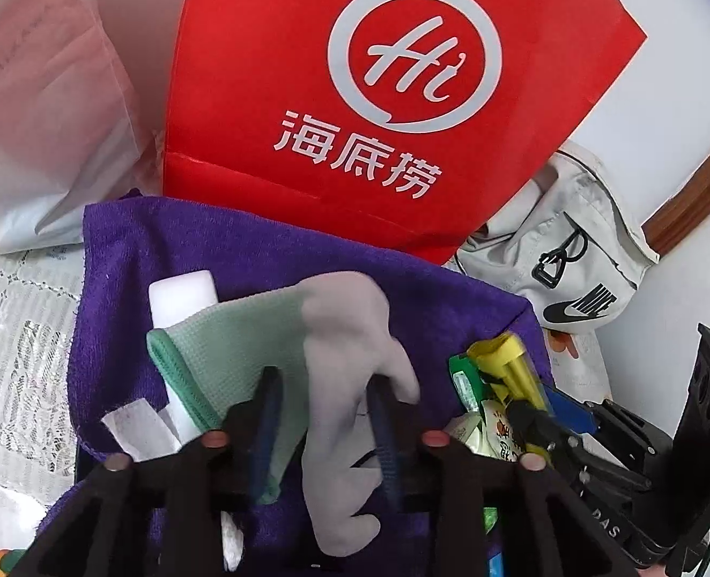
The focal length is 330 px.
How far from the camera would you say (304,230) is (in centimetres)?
19.9

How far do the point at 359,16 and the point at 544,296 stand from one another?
29.0cm

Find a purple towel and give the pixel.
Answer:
(244, 253)

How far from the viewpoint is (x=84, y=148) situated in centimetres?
11.7

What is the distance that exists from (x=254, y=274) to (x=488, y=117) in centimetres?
16.4

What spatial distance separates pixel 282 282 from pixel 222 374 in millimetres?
108

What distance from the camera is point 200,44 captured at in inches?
4.33

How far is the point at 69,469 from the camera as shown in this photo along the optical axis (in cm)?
9.7

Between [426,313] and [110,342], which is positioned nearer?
[110,342]

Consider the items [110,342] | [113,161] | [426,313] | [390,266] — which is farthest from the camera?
[426,313]

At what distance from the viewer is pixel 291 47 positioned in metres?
0.118

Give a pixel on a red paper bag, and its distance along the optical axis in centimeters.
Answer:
(356, 82), 13.6 centimeters

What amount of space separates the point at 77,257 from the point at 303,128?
0.521 ft

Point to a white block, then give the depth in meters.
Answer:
(182, 291), 0.128 meters

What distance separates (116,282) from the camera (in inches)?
5.05

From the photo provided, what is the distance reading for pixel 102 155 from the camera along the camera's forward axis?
0.134 m

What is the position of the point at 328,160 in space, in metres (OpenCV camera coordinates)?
(-0.014, -0.072, 0.174)

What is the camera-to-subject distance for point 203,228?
17.2 cm

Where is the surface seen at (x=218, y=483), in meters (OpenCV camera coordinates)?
(-0.031, 0.046, 0.063)

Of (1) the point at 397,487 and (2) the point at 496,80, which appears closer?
(1) the point at 397,487

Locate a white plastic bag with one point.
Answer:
[8,109]

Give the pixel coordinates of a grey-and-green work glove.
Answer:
[346, 350]
